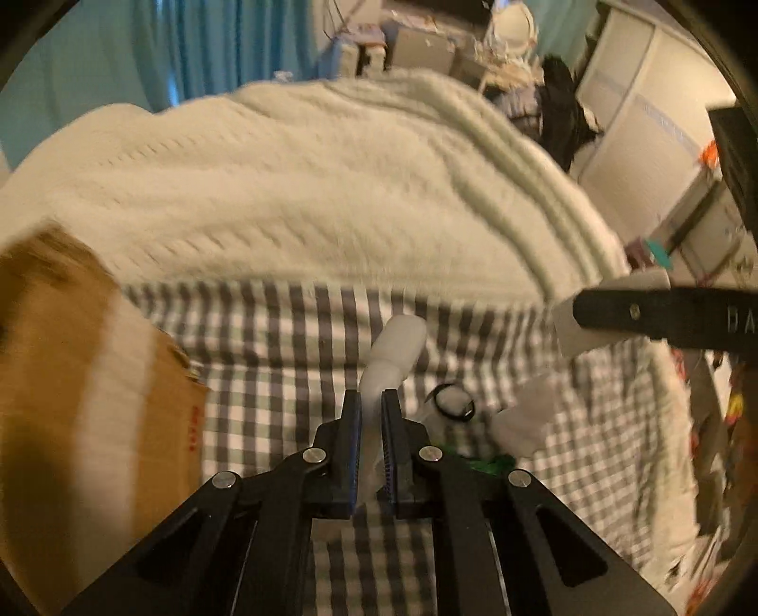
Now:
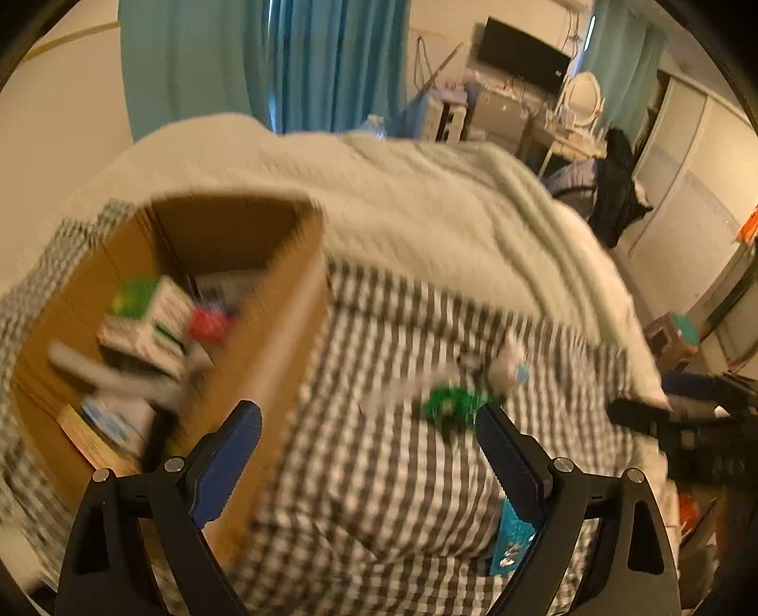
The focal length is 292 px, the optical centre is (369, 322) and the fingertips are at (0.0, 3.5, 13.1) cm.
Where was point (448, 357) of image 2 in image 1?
[420, 399]
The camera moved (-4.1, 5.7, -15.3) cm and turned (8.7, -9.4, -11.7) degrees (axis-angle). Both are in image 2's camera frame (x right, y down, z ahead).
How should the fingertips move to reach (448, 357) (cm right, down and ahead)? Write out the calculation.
In image 1: (420, 399)
Lens distortion: small
Corrected for the turn = (420, 399) rotated by (-8.7, 9.4, 11.7) degrees = (452, 468)
Parallax in y = 468 - 357 = 111 px
Pixels from centre = 468 - 322 = 146 px
Depth = (focal length * move down - pixels from centre * move ahead) / parallax = (292 * 5.7 - 146 * (-15.3)) / 111 = (1664.4 - (-2233.8)) / 111 = 3898.2 / 111 = 35.1 cm
Right of the camera ≈ 9.8 cm
Down from the camera ≈ 4.3 cm
From the fingertips = (right, down, depth) - fingertips = (9.8, 4.3, 35.1) - (0.0, 3.5, 13.1) = (9.8, 0.8, 22.0) cm
Would closing now pinch that exact spot? no
